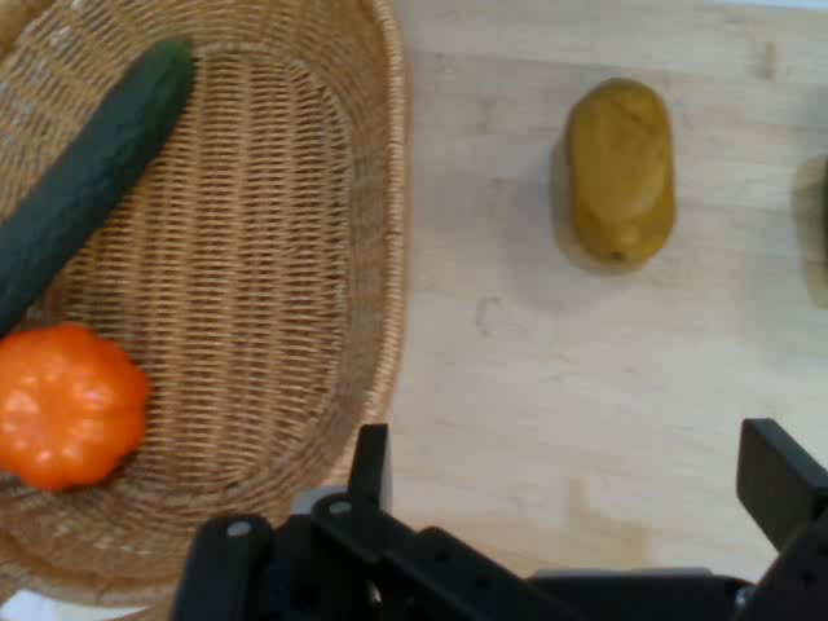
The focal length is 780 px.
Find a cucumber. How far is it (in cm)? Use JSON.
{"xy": [89, 175], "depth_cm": 41.3}
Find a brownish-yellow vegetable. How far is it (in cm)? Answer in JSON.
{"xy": [620, 170], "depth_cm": 36.5}
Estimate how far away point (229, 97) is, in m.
0.467
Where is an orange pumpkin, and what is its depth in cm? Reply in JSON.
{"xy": [69, 404], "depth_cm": 37.6}
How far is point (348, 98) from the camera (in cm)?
44.4
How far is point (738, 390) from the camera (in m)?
0.381
